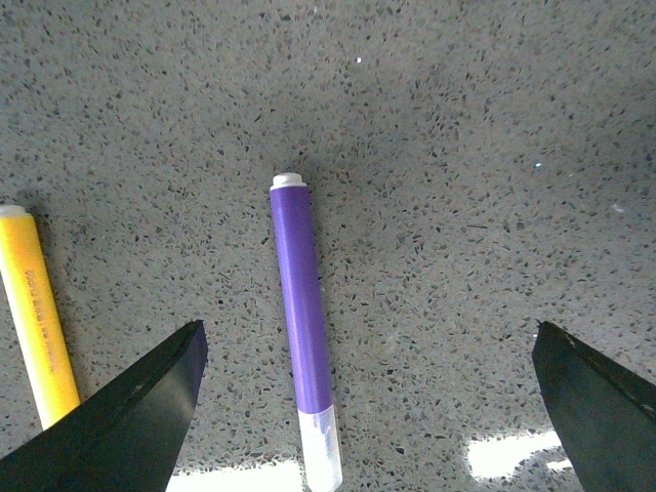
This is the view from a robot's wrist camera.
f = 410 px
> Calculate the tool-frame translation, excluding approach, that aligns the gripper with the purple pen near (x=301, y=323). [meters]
Shift 0.019m left and 0.038m down.
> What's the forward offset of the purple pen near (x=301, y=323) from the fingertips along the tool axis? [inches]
It's 2.0in.
